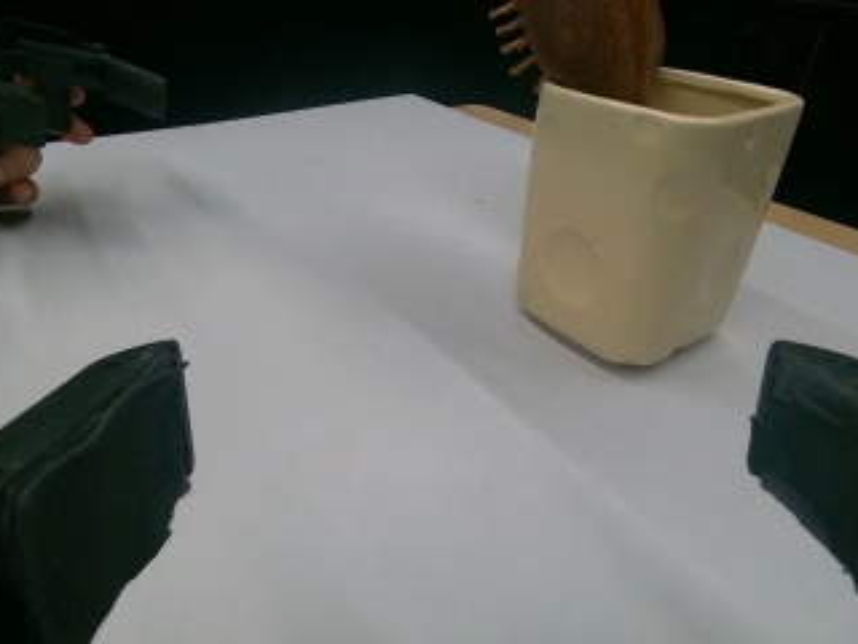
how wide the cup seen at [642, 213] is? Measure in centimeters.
around 9.8 centimeters

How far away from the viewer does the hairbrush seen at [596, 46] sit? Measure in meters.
around 0.233 meters

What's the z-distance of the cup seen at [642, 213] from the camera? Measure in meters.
around 0.213 meters

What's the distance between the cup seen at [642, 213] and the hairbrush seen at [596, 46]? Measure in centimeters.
around 7.4 centimeters

